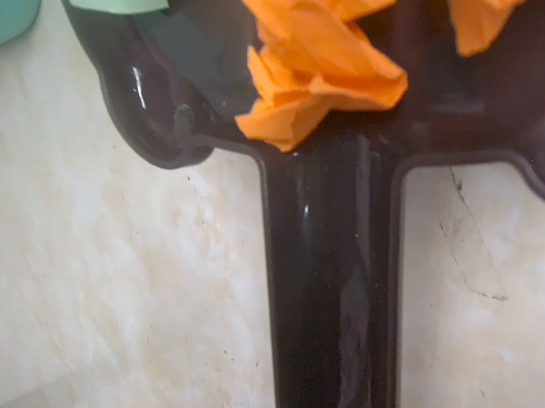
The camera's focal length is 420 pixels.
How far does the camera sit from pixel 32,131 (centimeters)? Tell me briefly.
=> Depth: 31.7 cm.
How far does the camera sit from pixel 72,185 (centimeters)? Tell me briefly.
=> Depth: 29.7 cm.
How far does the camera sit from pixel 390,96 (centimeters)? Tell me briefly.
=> Depth: 7.0 cm.
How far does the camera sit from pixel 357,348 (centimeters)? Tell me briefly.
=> Depth: 8.9 cm.
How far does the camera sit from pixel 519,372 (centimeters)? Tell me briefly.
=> Depth: 11.7 cm.
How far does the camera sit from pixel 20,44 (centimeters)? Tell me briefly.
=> Depth: 30.4 cm.
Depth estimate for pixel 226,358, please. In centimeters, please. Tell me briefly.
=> Its depth is about 22.4 cm.
